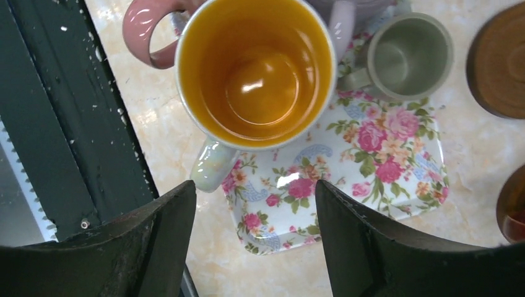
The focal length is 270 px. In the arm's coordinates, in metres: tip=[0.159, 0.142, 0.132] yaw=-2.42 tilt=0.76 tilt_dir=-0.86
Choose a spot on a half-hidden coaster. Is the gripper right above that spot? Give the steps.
Half-hidden coaster: at (496, 55)
Spot straight below the gripper: (256, 158)
Offset right in the image ≈ 0.227 m
Offset up in the image ≈ 0.100 m
Image right, in the arm's axes = (cos(yaw), sin(yaw)) = (cos(-2.42), sin(-2.42)) = (-0.751, -0.661)
Image up, in the arm's axes = (-sin(yaw), cos(yaw)) = (0.661, -0.751)
Move = offset right × image right + offset up × image up = 0.227 × (-0.751, -0.661) + 0.100 × (0.661, -0.751) = (-0.104, -0.225) m
Goal = tip + move = (0.159, 0.142) + (-0.104, -0.225) = (0.055, -0.083) m
Distance to move = √((-0.104)² + (-0.225)²) = 0.248 m
Lined up (within 0.02 m)? 0.248 ≥ 0.02, so no
